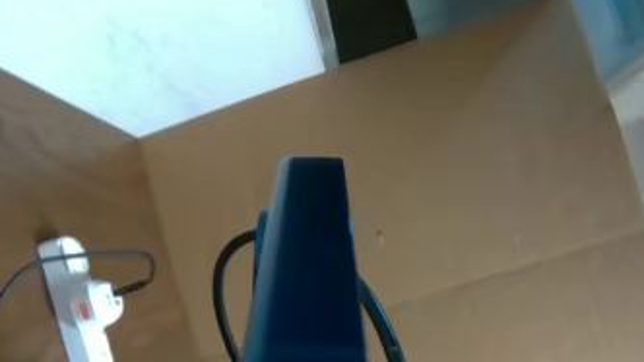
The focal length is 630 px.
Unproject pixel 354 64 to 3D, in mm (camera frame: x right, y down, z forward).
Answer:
(51, -190, 1075)

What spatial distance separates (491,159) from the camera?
40.57 inches

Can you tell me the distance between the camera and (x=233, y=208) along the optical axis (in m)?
1.083

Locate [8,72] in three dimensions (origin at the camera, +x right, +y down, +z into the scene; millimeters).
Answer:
(-370, -127, 742)

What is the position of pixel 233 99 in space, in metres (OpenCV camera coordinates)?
(-0.152, -0.136, 1.090)

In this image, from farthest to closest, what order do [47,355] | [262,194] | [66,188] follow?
1. [262,194]
2. [66,188]
3. [47,355]

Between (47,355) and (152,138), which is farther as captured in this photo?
(152,138)

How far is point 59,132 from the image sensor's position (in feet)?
2.696

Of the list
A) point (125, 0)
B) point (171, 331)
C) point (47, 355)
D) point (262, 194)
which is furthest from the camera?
point (262, 194)

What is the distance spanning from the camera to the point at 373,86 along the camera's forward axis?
3.502ft

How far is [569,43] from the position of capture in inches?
40.48

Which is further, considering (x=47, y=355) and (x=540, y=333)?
(x=540, y=333)

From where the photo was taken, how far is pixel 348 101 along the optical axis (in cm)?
107.1

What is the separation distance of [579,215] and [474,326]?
0.239 m

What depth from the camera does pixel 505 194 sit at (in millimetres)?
1023

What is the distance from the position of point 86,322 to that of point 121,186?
36.9 cm

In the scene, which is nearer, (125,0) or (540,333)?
(125,0)

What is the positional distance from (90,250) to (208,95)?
34.5cm

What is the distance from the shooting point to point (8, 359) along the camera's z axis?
55.0 cm

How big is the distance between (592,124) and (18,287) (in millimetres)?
851

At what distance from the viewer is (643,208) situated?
38.98 inches

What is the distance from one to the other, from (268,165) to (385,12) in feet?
1.039

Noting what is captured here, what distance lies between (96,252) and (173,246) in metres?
0.290
